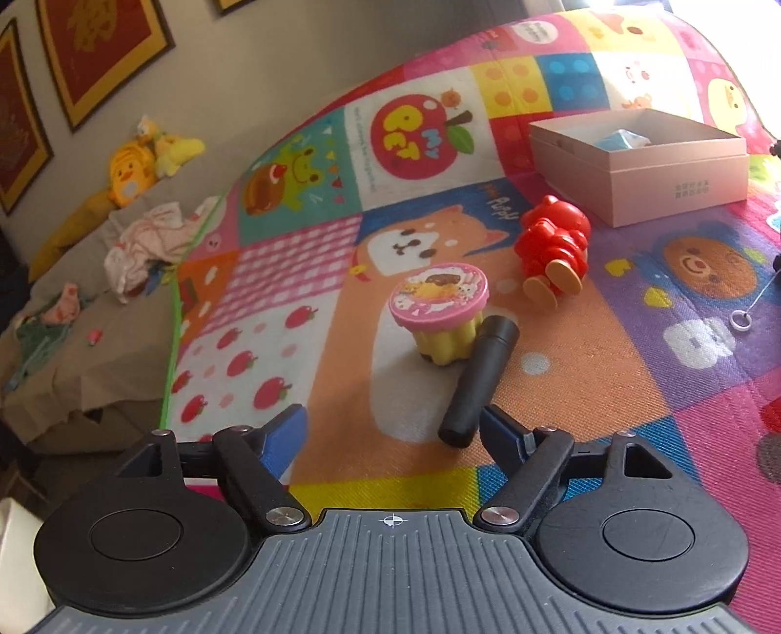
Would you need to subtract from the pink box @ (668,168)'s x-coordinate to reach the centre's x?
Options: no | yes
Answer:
yes
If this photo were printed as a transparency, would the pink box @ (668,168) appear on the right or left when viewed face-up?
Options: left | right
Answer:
right
